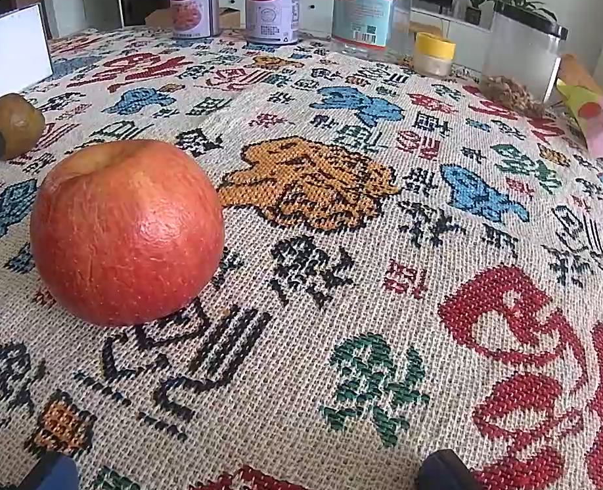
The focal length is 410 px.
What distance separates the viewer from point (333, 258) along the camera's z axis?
0.553 feet

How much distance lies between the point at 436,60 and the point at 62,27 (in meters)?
4.577

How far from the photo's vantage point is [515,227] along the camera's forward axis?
0.206m

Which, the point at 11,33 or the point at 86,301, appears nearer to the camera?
the point at 86,301

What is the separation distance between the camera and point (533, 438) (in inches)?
4.44

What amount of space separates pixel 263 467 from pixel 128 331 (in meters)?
0.068

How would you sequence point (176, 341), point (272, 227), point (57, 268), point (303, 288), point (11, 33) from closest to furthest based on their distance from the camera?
point (57, 268) < point (176, 341) < point (303, 288) < point (272, 227) < point (11, 33)

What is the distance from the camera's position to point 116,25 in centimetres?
331.7

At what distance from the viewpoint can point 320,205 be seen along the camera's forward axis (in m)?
0.191

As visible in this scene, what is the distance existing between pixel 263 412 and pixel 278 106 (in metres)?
0.238

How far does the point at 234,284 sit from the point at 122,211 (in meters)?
0.059

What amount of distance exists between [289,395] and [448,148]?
0.703 ft

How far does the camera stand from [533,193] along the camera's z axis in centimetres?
23.7

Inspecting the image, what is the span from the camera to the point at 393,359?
0.132 metres

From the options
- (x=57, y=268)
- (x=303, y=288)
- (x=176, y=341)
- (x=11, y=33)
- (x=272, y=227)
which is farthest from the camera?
(x=11, y=33)

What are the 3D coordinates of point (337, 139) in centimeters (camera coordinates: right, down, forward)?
(2.4, -6.8, 25.4)

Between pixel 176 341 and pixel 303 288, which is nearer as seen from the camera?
pixel 176 341

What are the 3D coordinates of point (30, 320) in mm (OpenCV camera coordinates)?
(-105, 25, 130)

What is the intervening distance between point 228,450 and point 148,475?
2.4cm

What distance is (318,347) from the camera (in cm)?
13.3

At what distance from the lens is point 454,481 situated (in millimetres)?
81

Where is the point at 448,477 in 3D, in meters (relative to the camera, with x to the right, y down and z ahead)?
(0.039, 0.055, 0.084)

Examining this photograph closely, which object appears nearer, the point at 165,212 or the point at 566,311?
the point at 165,212
